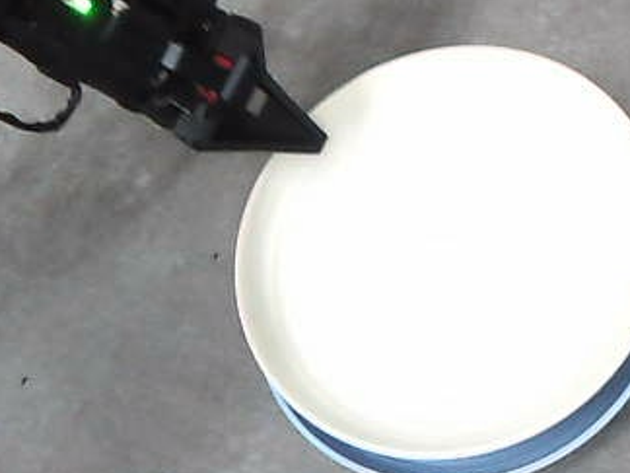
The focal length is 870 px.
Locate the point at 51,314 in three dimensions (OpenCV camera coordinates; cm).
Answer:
(-14.6, 4.4, 50.9)

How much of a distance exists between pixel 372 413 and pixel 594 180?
0.14 m

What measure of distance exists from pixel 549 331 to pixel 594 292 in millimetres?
26

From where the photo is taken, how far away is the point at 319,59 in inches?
21.91

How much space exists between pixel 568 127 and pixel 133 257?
0.26 meters

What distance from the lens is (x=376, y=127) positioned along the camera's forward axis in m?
0.43

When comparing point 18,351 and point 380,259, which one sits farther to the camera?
point 18,351

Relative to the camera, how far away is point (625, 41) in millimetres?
494

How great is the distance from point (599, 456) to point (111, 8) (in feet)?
0.91

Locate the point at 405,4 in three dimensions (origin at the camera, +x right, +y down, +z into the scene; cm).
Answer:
(5.7, -14.6, 56.0)

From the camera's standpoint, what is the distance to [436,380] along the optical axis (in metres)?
0.39

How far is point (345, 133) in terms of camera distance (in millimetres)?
434

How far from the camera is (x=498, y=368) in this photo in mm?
378

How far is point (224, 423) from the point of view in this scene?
0.44 m

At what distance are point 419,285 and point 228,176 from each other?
0.16 m

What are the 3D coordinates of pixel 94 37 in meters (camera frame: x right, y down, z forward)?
(-0.086, -0.078, 0.365)

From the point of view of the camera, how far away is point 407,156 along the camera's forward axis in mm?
425

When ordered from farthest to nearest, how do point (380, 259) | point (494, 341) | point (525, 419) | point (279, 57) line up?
point (279, 57) > point (380, 259) > point (494, 341) > point (525, 419)

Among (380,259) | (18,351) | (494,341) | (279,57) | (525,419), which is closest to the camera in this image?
(525,419)

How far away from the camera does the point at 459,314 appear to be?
0.40m

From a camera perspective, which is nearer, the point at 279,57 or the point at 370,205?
the point at 370,205

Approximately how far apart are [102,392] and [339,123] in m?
0.19
